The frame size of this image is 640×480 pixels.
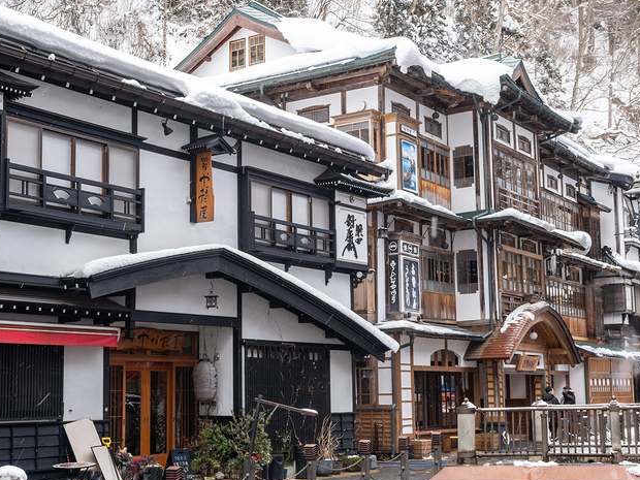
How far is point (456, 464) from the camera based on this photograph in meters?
18.2

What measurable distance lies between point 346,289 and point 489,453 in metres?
5.81

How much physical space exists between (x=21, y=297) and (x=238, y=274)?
4563 millimetres

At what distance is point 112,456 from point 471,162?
58.3 ft

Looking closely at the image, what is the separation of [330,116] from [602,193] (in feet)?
64.3

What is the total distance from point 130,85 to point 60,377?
5.22 m

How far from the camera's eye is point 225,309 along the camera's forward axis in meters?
18.2

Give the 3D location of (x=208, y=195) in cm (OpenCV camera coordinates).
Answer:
(-222, -88, 1756)

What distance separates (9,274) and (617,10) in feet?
193

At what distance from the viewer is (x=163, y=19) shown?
4469 centimetres

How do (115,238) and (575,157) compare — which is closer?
(115,238)

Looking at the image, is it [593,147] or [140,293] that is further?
[593,147]

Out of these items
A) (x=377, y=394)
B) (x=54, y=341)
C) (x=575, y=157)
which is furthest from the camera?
(x=575, y=157)

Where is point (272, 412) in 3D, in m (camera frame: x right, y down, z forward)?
(-1.00, 3.59, 18.41)

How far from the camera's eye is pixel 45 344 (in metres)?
14.2

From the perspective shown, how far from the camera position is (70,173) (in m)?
15.4

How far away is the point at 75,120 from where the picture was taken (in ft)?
50.7

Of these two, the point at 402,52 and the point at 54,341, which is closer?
the point at 54,341

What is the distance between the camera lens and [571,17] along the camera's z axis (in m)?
64.8

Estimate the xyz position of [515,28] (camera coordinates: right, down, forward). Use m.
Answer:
(12.07, -13.07, 55.89)

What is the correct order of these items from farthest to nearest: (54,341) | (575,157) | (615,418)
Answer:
(575,157) → (615,418) → (54,341)

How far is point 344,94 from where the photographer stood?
27.3m

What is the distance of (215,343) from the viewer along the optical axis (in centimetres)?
1846
